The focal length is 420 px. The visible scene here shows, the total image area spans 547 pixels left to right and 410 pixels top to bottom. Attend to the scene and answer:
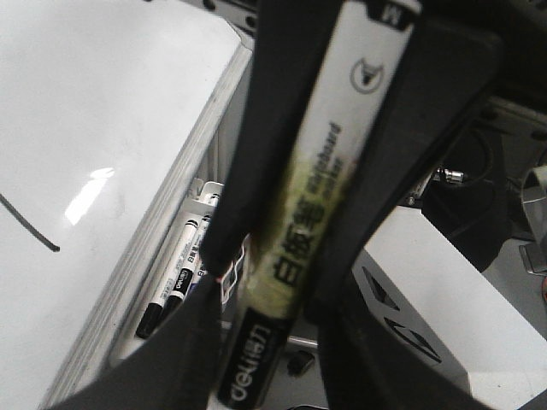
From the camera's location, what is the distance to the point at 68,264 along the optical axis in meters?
0.235

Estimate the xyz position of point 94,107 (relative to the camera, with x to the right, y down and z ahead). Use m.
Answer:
(-0.123, -0.055, 0.290)

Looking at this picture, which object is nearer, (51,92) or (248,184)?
(248,184)

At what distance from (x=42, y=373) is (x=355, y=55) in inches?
8.31

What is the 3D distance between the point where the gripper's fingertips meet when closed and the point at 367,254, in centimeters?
36.2

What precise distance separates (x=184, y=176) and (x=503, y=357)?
1.270 feet

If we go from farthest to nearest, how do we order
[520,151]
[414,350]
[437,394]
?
1. [414,350]
2. [520,151]
3. [437,394]

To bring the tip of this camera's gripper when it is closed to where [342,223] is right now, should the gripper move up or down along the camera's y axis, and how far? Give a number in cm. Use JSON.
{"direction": "up", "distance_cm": 2.6}

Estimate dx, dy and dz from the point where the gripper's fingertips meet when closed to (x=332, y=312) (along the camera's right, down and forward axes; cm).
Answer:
(1.3, -0.5, -2.2)

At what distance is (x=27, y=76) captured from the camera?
0.851ft

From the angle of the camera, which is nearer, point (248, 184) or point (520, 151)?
point (248, 184)

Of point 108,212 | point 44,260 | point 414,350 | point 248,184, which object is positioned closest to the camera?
point 248,184

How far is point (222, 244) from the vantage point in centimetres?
9.3

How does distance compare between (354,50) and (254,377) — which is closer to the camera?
(354,50)

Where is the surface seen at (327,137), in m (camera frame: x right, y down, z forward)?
(0.011, -0.010, 0.084)

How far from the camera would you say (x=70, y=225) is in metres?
0.245

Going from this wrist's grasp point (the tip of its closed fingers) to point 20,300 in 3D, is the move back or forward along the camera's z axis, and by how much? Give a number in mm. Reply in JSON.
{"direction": "forward", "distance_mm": 94}

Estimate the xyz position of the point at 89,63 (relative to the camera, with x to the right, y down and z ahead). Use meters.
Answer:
(-0.131, -0.088, 0.301)

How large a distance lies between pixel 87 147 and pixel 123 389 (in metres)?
0.238

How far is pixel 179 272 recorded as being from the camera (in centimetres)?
43.9

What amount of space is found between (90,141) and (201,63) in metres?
0.171

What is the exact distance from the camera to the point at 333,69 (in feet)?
0.270

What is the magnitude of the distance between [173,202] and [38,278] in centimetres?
10.7

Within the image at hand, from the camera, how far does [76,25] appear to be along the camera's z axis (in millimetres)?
305

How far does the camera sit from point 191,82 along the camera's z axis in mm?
389

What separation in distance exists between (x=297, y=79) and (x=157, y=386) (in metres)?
0.061

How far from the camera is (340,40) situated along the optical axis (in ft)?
0.270
